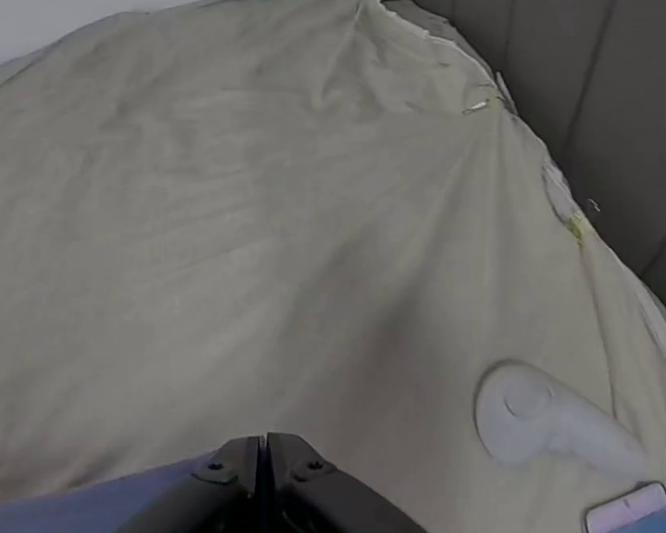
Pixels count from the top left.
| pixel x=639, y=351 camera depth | 30 cm |
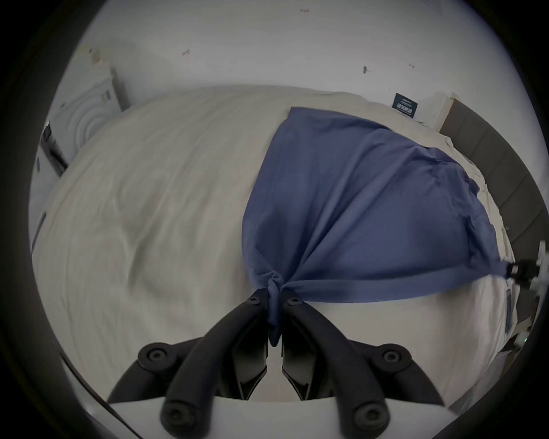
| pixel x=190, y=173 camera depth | 21 cm |
